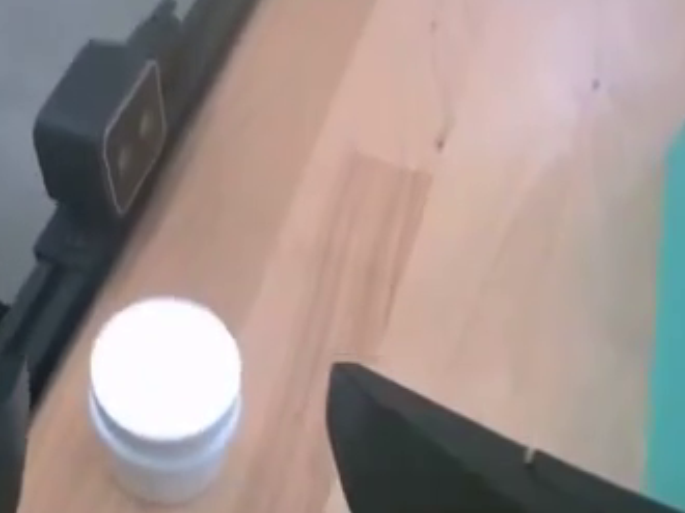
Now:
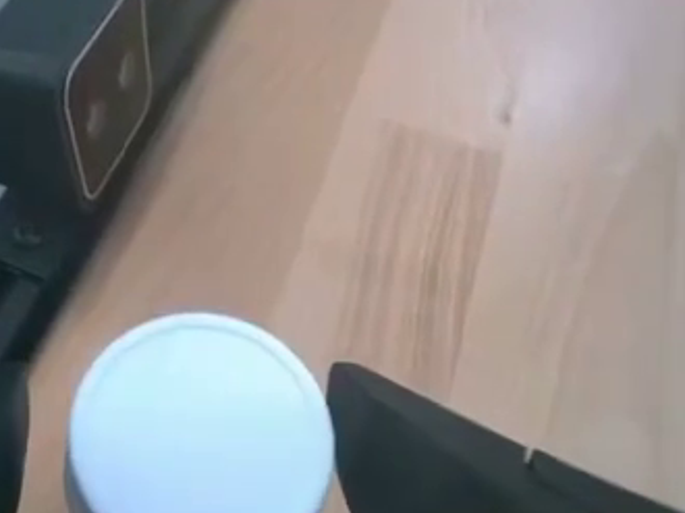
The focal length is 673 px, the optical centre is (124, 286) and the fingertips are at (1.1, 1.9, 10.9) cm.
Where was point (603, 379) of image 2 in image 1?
[491, 340]
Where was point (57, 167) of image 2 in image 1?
[97, 193]
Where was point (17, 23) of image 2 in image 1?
[71, 95]
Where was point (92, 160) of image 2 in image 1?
[122, 187]
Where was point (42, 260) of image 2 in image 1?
[86, 258]
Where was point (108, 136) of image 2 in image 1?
[134, 169]
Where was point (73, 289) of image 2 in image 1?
[108, 278]
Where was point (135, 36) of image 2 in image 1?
[153, 98]
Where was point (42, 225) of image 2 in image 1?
[86, 233]
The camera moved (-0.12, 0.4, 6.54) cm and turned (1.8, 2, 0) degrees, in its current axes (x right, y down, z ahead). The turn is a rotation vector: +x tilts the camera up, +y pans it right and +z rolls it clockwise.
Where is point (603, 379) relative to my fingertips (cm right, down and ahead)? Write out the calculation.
In image 1: (491, 340)
Lens distortion: small
With the camera's turn undone = (491, 340) rotated by (-1.8, -2, 0) degrees = (462, 360)
Disparity in x = 462 - 603 = -141 px
Pixels from centre = 462 - 124 = 338 px
Depth = (focal length × move right - pixels from centre × move ahead) / disparity = (673 × (-0.12) - 338 × 6.54) / (-141) = (-80.76 - 2210.52) / (-141) = -2291.28 / (-141) = 16.3 cm
Right of the camera ≈ 11.8 cm
Down from the camera ≈ 2.2 cm
From the fingertips = (right, down, depth) - fingertips = (11.8, 2.2, 16.3) - (1.1, 1.9, 10.9) = (10.7, 0.3, 5.4) cm
Would closing now pinch that exact spot? no
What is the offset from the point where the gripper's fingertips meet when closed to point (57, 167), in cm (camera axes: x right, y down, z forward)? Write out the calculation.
In image 1: (97, 193)
Lens distortion: small
With the camera's turn undone = (97, 193) rotated by (-1.8, -2, 0) degrees = (74, 214)
Disparity in y = 214 - 167 = 47 px
Pixels from centre = 214 - 286 = -72 px
Depth = (focal length × move down - pixels from centre × move ahead) / disparity = (673 × 0.4 - (-72) × 6.54) / 47 = (269.2 - (-470.88)) / 47 = 740.08 / 47 = 15.7 cm
Right of the camera = (x - centre x) × depth / focal length = (57 - 124) × 15.7 / 673 = -1.6 cm
Down from the camera = (y - centre y) × depth / focal length = (167 - 286) × 15.7 / 673 = -2.8 cm
From the fingertips = (right, down, depth) - fingertips = (-1.6, -2.8, 15.7) - (1.1, 1.9, 10.9) = (-2.7, -4.7, 4.8) cm
Would closing now pinch that exact spot? no
